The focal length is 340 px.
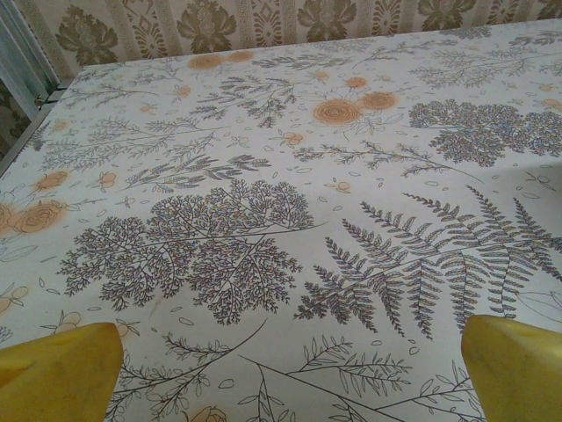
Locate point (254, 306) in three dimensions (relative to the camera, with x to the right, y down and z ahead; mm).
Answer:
(-16, 50, 179)

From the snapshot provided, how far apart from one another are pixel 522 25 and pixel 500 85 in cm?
15.3

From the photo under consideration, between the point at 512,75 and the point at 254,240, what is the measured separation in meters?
0.299

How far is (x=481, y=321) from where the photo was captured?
85 millimetres

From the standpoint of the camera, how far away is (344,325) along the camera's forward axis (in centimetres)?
16.9

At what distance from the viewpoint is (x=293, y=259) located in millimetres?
198

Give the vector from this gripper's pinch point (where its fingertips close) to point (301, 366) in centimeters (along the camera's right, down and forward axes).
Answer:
(0.6, 3.7, 6.3)

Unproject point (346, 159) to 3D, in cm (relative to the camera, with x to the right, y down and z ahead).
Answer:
(4.6, -3.9, 25.4)

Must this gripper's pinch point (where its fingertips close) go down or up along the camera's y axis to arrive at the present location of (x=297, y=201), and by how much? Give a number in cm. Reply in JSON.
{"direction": "up", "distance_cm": 4.1}

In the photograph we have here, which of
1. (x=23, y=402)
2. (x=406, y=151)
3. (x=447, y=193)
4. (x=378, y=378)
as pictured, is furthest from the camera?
(x=406, y=151)

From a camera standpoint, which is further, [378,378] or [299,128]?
[299,128]

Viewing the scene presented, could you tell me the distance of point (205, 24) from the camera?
15.69 inches

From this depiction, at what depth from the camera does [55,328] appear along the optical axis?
0.585 feet

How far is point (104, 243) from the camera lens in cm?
21.6

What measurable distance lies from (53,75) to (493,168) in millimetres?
491

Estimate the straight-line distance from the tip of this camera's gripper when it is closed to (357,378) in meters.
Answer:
0.077

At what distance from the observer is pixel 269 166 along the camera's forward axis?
0.255m

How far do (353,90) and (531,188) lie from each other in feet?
0.562

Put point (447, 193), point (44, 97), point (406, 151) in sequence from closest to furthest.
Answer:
point (447, 193), point (406, 151), point (44, 97)

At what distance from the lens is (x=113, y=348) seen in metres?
0.092

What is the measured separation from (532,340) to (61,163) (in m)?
0.320

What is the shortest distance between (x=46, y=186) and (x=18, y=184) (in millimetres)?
25

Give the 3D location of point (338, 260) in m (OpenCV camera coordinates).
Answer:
(0.031, 0.028, 0.195)

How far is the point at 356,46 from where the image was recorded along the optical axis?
390mm

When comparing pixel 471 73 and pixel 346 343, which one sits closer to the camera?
pixel 346 343

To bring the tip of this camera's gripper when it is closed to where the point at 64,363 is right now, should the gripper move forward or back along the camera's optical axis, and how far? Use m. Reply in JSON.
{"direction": "back", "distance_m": 0.021}

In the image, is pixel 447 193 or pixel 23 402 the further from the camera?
pixel 447 193
